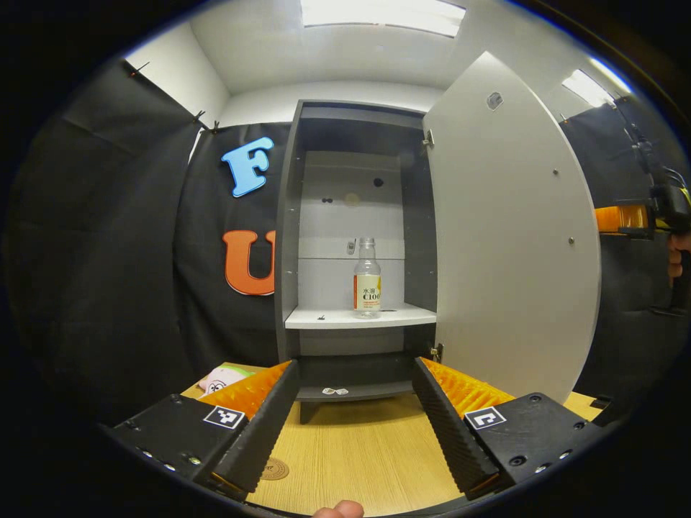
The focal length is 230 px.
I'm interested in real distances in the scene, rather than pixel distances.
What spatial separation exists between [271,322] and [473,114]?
0.964m

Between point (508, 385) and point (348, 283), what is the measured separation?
551mm

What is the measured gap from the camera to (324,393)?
435 millimetres

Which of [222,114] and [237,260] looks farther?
[222,114]

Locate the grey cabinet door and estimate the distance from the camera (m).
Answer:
[509,230], 0.262 m

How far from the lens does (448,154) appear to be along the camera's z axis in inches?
15.83

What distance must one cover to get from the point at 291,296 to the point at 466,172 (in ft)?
1.625

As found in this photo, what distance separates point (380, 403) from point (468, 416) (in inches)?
24.73

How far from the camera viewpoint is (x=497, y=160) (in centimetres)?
26.7

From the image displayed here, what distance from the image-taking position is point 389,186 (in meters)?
0.739

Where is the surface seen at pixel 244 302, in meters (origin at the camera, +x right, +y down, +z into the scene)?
(-0.410, 0.197, 0.852)

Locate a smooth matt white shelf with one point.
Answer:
(360,317)

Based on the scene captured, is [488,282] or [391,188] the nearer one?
[488,282]

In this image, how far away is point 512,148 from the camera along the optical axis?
0.228 metres

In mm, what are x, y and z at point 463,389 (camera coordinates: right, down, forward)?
(61, 79, 92)

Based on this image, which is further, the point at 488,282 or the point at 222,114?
the point at 222,114

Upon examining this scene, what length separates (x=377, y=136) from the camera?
0.579 meters

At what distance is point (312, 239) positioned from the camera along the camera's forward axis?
706mm

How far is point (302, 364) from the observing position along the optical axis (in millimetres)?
599

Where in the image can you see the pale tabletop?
(358, 453)
